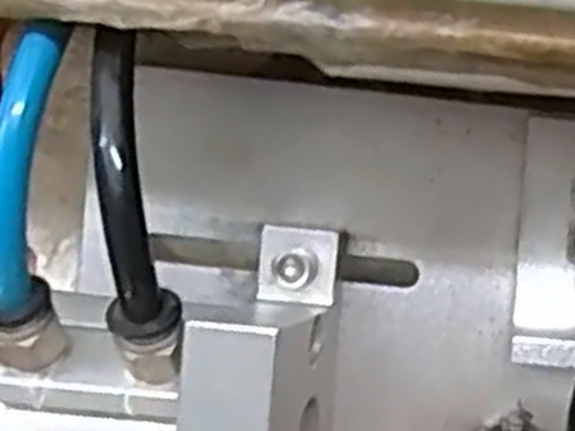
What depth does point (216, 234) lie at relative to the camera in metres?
0.283

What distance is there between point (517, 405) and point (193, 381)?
0.313 ft

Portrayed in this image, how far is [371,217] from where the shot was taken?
27.3cm

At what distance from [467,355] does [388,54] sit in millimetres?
103

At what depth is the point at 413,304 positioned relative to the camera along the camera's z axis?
10.64 inches

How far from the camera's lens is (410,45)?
0.194 meters

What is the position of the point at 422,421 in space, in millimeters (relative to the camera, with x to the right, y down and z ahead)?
(37, 57, 270)

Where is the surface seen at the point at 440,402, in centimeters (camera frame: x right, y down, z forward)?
(4.2, 5.1, 26.8)

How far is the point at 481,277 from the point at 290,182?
5.8 cm

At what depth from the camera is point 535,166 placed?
0.256 m

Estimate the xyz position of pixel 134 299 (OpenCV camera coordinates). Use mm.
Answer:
(-30, 17, 215)

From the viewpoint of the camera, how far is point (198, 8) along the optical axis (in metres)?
0.206

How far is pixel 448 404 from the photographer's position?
0.268m

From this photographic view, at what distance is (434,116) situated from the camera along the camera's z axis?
0.268 metres

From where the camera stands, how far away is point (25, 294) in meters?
0.223
